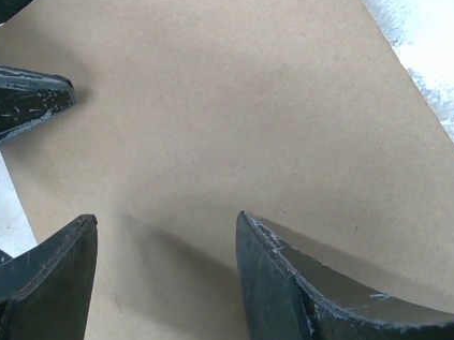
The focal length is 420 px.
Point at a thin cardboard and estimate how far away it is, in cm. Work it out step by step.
Pixel: (239, 83)
Opposite edges: (36, 232), (405, 73)
Span in pixels = √((405 − 36)² + (232 − 73)²) = 402 px
Real span ≈ 15.9 cm
Depth = focal length × real span ÷ span in pixels = 420 × 15.9 ÷ 402 = 16.6 cm
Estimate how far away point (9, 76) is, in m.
0.14
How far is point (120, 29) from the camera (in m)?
0.17
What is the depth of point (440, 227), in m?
0.13
